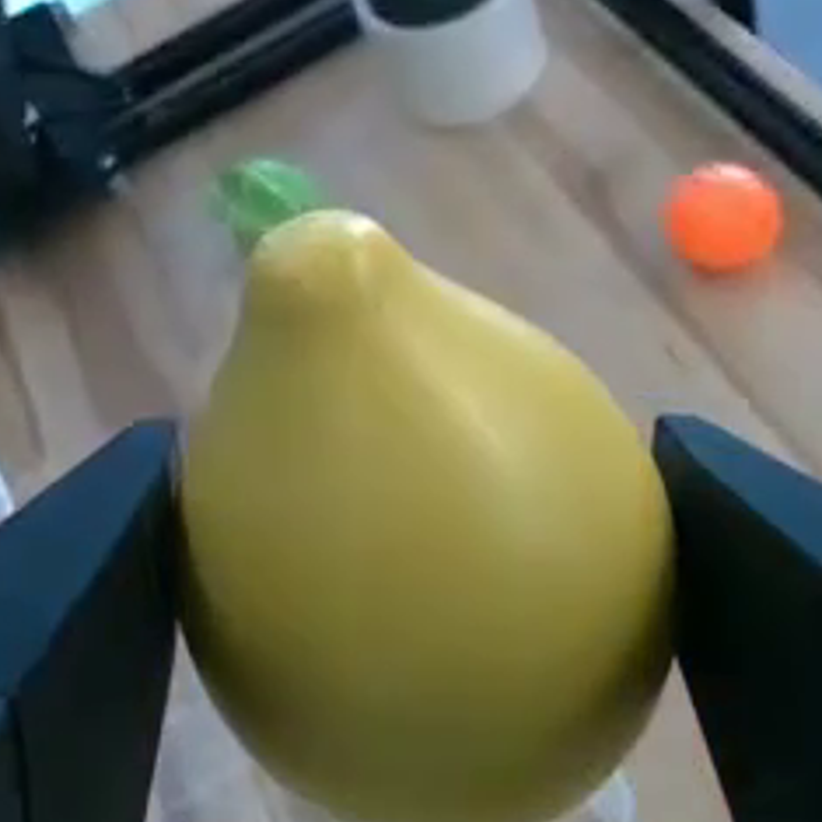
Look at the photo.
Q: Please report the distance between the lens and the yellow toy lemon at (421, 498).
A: About 3.3 in
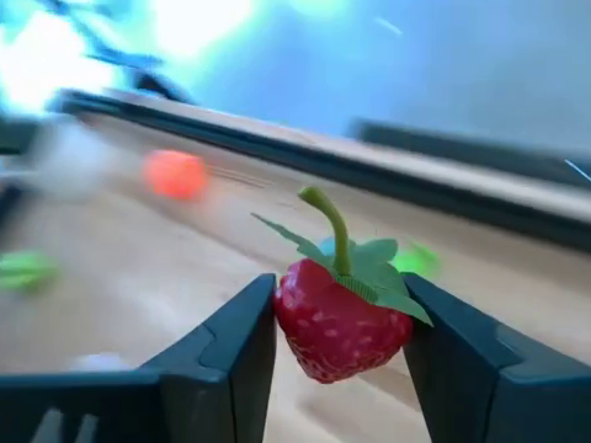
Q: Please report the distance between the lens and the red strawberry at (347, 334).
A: About 3.3 in
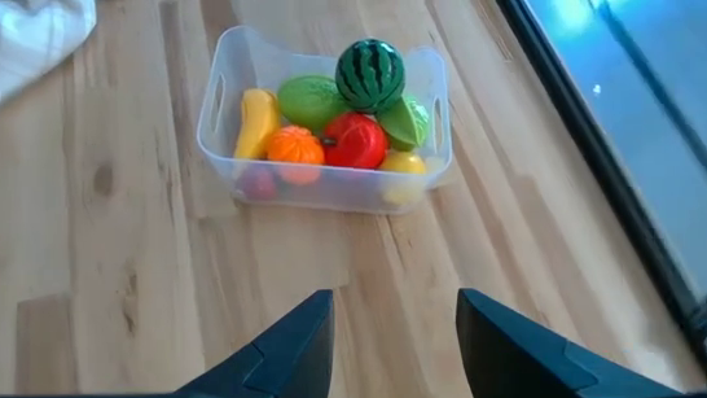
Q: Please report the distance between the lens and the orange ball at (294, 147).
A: About 14.4 in
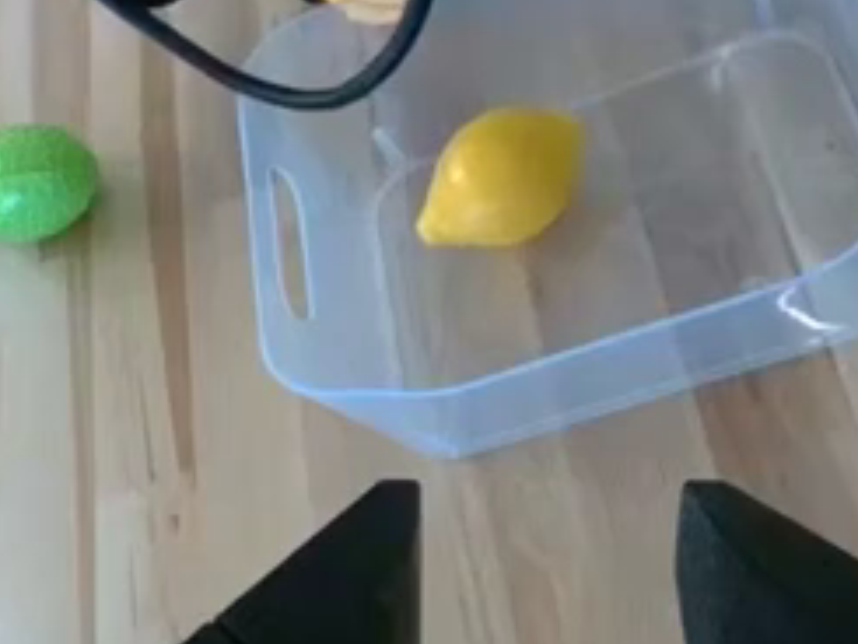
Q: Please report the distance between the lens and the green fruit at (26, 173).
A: About 17.7 in
